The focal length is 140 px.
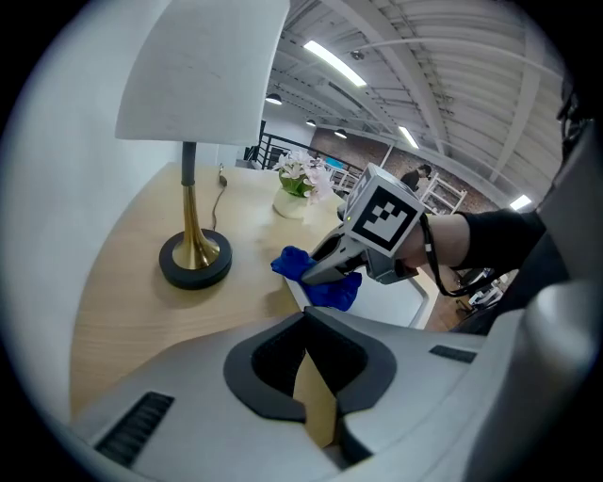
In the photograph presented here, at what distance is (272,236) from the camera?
1.185 feet

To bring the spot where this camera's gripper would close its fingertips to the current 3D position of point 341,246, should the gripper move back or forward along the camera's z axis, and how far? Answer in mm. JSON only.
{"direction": "forward", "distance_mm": 82}

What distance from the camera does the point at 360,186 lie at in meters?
0.149

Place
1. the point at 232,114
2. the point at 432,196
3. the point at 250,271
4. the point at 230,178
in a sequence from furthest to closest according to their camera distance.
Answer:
the point at 432,196, the point at 230,178, the point at 250,271, the point at 232,114

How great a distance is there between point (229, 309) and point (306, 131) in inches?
294.93

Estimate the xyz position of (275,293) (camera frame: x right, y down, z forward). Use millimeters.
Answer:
(-48, 98, 239)

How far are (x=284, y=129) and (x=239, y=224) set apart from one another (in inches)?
258.74

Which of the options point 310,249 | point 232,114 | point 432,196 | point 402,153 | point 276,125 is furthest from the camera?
point 276,125

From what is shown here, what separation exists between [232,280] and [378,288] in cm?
33.1

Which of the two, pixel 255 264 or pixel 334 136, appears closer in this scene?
pixel 255 264

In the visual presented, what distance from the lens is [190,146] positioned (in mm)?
118

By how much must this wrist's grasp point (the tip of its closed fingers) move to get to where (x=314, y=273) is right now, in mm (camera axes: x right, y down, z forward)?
(9, 0, 97)

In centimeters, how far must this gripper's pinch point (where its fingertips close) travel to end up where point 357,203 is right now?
10.1

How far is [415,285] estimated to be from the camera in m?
0.376

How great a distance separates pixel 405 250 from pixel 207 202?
18.91 inches

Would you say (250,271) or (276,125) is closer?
(250,271)

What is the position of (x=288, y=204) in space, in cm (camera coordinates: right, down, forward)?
(-4.4, -10.3, 43.3)

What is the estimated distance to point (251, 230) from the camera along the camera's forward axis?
35.0 centimetres

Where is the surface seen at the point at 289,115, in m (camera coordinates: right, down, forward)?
(-0.551, -5.102, 4.807)

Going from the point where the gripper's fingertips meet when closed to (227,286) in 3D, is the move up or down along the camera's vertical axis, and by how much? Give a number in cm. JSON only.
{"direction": "down", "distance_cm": 2.8}

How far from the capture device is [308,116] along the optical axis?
206.48 inches

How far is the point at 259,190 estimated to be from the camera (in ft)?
1.829

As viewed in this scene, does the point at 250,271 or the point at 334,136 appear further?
the point at 334,136

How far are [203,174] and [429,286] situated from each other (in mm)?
1043

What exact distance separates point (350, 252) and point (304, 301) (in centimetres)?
11.3

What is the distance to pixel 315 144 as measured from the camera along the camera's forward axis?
6.106m

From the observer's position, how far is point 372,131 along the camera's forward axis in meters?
4.517
